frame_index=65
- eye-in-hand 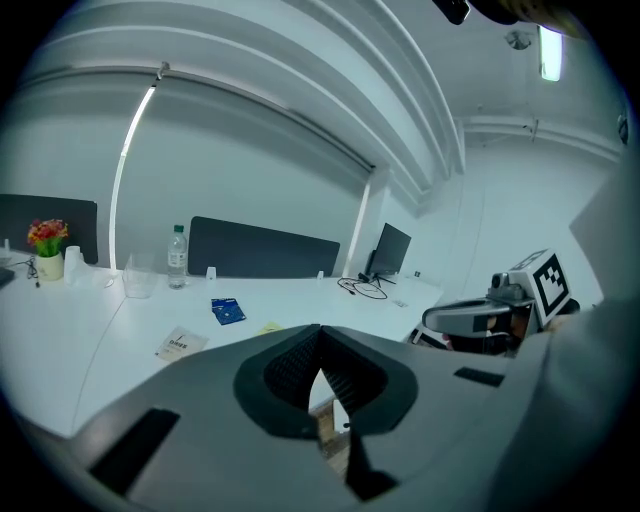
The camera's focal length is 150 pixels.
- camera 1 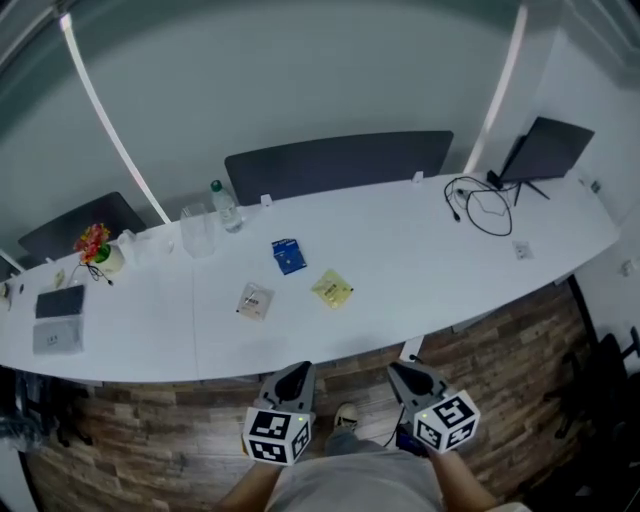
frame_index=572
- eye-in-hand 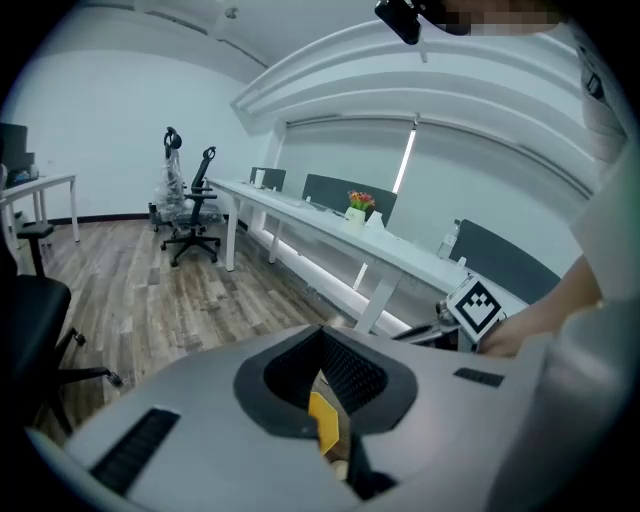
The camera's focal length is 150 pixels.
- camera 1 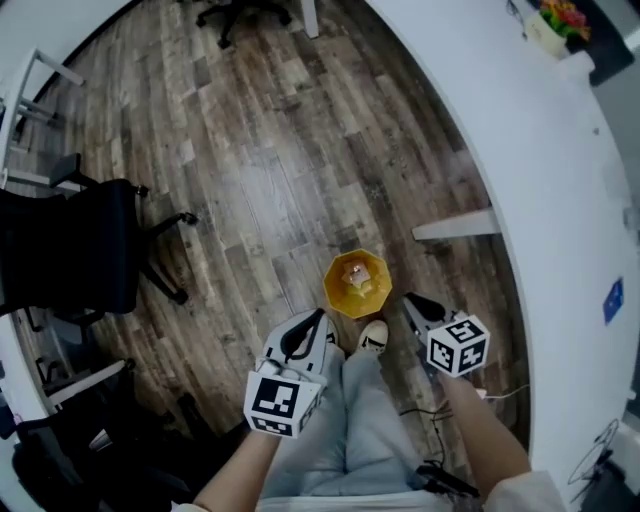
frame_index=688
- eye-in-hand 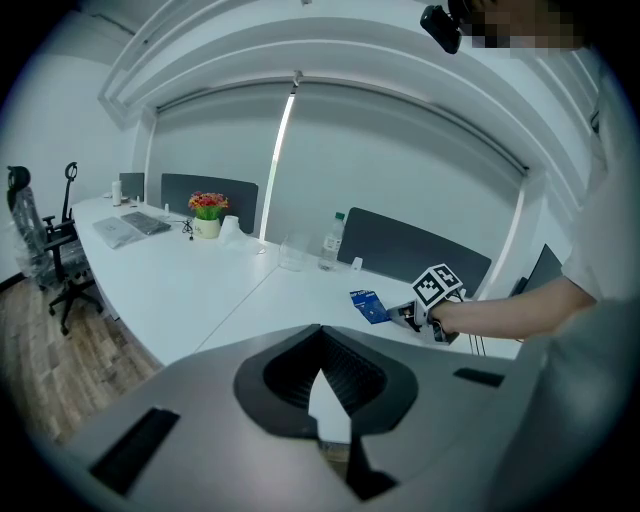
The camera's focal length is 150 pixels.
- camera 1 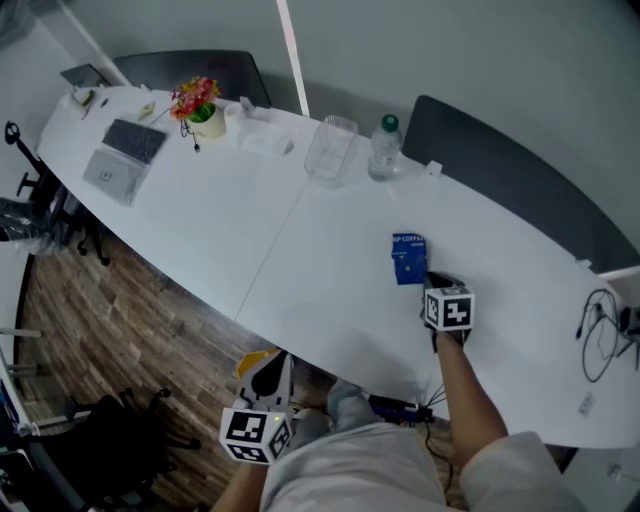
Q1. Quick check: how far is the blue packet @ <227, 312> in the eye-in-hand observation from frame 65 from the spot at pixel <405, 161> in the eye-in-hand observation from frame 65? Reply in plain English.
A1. 6.2 ft or so.

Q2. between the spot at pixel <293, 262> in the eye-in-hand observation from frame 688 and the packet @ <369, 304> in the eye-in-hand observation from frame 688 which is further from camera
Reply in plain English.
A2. The spot at pixel <293, 262> in the eye-in-hand observation from frame 688, it's more distant.

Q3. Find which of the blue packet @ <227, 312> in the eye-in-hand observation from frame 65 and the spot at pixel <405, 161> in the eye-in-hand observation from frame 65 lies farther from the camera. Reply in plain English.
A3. That's the spot at pixel <405, 161> in the eye-in-hand observation from frame 65.

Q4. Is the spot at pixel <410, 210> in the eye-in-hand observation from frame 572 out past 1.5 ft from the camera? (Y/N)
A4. Y

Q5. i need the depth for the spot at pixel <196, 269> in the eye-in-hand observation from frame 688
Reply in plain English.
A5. Roughly 1.2 ft.

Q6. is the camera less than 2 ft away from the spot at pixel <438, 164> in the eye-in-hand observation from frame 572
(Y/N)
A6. N

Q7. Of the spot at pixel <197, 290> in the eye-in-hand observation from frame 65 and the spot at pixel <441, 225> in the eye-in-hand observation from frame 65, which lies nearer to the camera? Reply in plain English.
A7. The spot at pixel <197, 290> in the eye-in-hand observation from frame 65, it seems.

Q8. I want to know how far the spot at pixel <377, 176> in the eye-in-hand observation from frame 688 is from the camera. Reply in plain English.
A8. That's 2.5 ft.

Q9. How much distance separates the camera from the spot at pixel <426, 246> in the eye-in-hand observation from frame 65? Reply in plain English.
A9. 5.7 ft from the camera.

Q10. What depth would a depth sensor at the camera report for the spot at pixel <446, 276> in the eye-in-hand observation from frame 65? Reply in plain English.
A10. Depth: 5.0 ft.

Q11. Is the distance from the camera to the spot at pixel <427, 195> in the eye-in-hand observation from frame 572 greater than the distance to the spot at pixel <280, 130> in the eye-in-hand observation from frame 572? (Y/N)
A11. N

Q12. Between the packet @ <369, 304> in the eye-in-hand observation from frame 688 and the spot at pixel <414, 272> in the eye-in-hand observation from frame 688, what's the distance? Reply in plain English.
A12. It's about 1.1 ft.

